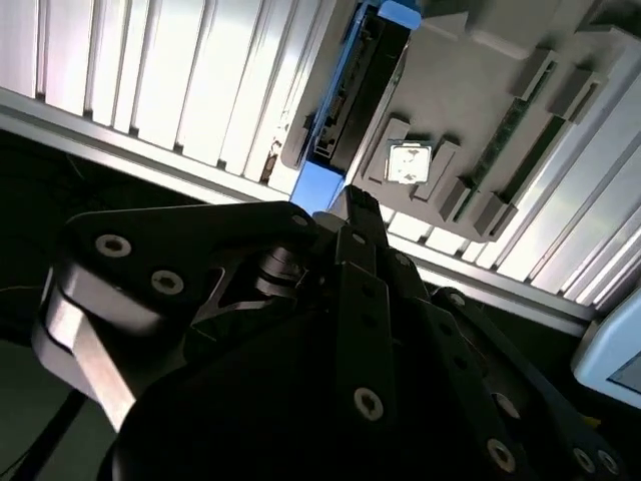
### How distant is the disk at (346, 100) from pixel (482, 385) in millimeters?
Approximately 132mm

### Which of these two is further from the camera: the disk at (346, 100), pixel (482, 385)?
The disk at (346, 100)

### Let me know the depth of pixel (83, 310). Give it in millimeters.
Approximately 72mm

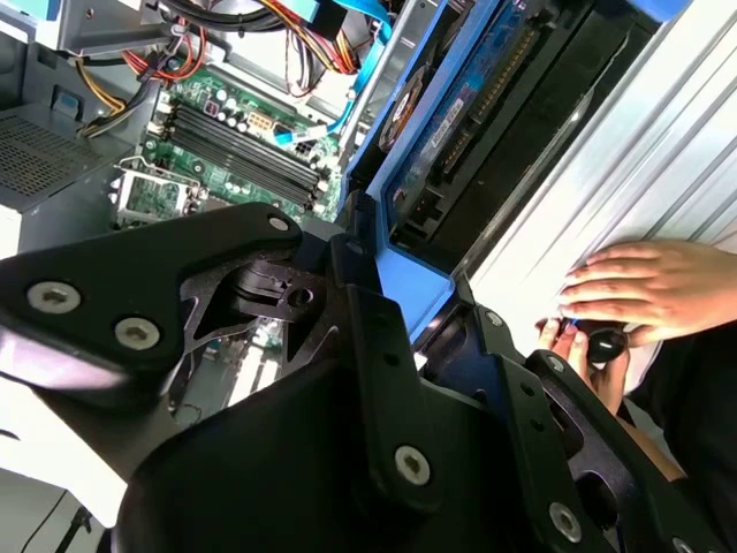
### How distant is the disk at (461, 127) from pixel (487, 95) in millimeters?
Approximately 11mm

### Which of these two is further from the camera: pixel (253, 43), the disk at (461, 127)?
Pixel (253, 43)

### Let me know the depth of pixel (28, 501). Give it in millimeters.
Approximately 1258mm

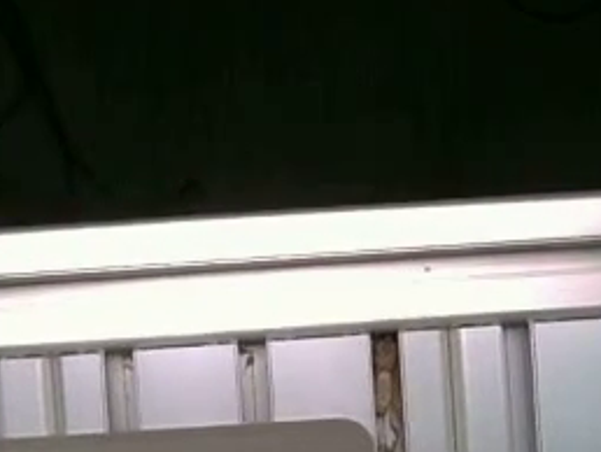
### How distant is pixel (434, 59) from pixel (315, 61) in millimeters?
Approximately 144mm

### Which of these two is further from the camera: pixel (434, 59), pixel (567, 390)?
Pixel (434, 59)

### Let me know the depth of pixel (315, 61). Give it in millimeters.
Approximately 1143mm

